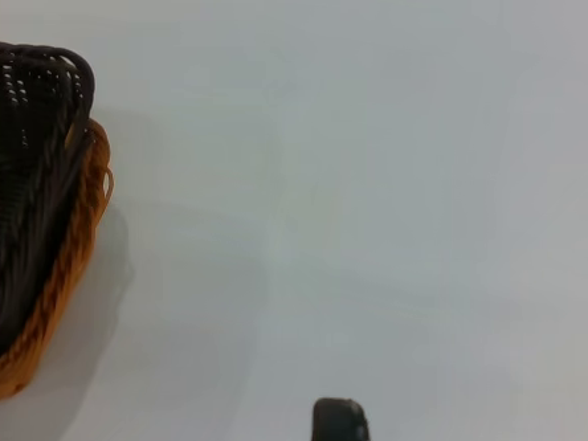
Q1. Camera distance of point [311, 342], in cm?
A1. 52.8 cm

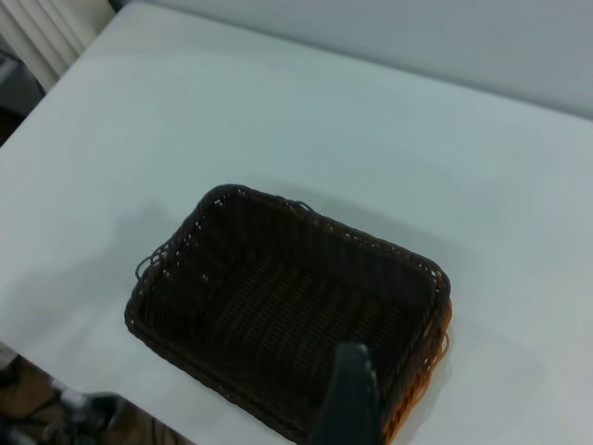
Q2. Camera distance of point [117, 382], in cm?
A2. 70.1 cm

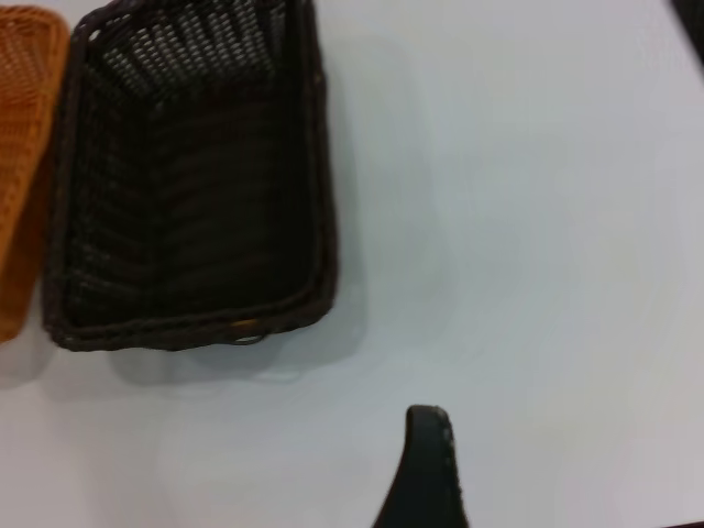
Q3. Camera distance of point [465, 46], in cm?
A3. 60.0 cm

